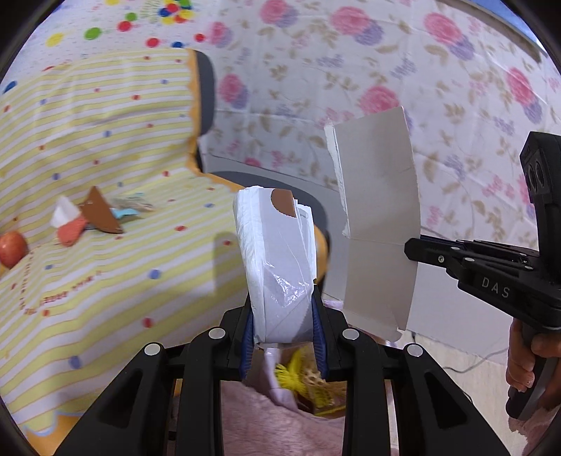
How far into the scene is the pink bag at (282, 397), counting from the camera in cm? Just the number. 27.2
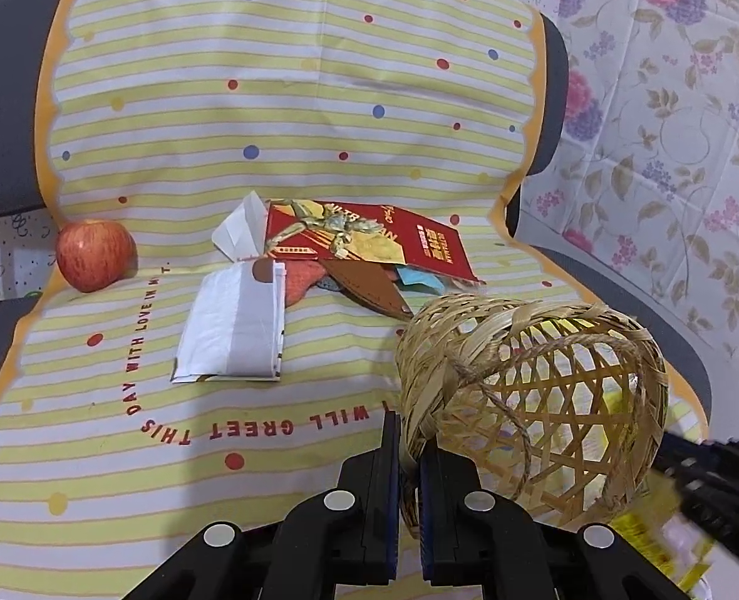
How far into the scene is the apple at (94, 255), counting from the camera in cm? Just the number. 28.0
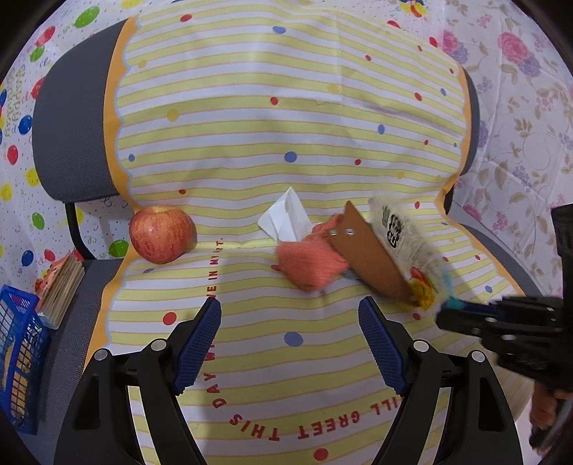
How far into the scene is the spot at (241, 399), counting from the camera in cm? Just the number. 12.4
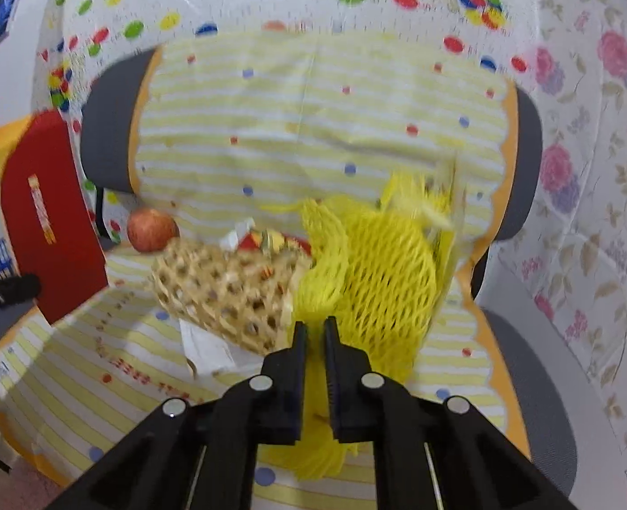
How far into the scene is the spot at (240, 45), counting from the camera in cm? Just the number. 29.1
